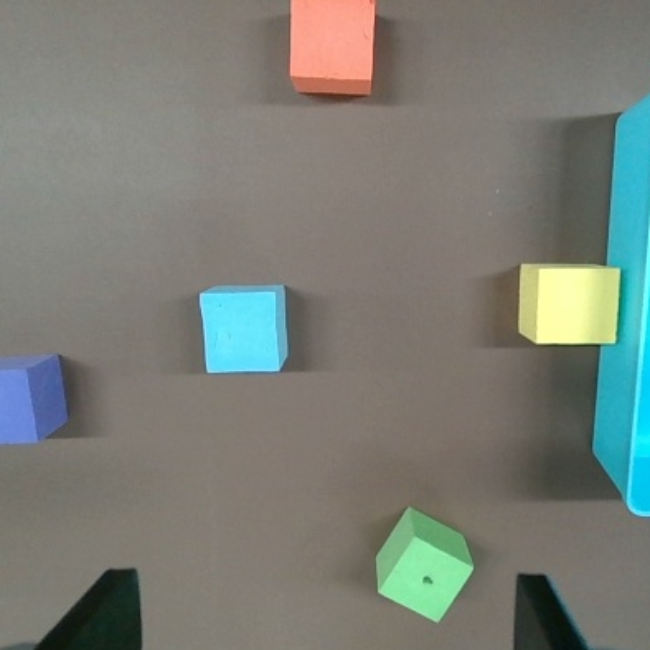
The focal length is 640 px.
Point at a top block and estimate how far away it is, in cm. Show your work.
Pixel: (332, 18)
Opposite edges: (291, 38), (373, 42)
Apparent span = √((373 − 291)² + (42 − 38)²) = 82 px
Physical span ≈ 5.9 cm
Distance = focal length × physical span ÷ apparent span = 640 × 5.9 ÷ 82 = 46.0 cm
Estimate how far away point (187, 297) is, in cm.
54.6
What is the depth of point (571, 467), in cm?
58.6
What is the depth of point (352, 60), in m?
0.46
